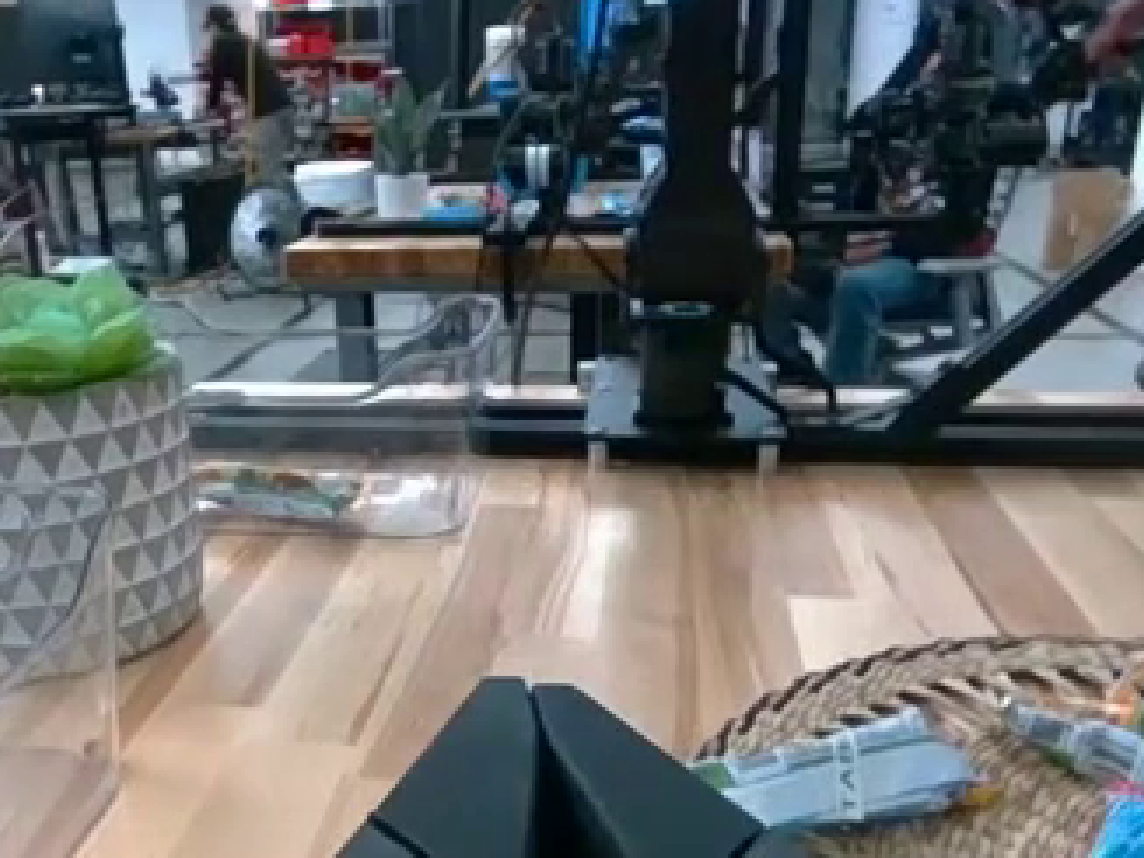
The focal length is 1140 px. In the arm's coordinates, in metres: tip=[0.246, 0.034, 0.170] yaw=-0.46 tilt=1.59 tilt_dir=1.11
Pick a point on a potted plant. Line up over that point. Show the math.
Potted plant: pixel (33, 464)
Where the gripper would land: below the image
Gap right in the image: about -0.181 m
Gap up in the image: about 0.354 m
Image right, in the arm's axes = (cos(yaw), sin(yaw)) = (cos(-0.46), sin(-0.46)) = (0.896, -0.444)
Image up, in the arm's axes = (-sin(yaw), cos(yaw)) = (0.444, 0.896)
Move = gap right * image right + gap up * image up = -0.181 * (0.896, -0.444) + 0.354 * (0.444, 0.896) = (-0.005, 0.398) m
New position = tip + move = (0.246, 0.034) + (-0.005, 0.398) = (0.241, 0.432) m
Length of the move = sqrt((-0.005)^2 + 0.398^2) = 0.398 m
Lined up already (within 0.02 m)? 0.398 >= 0.02, so no
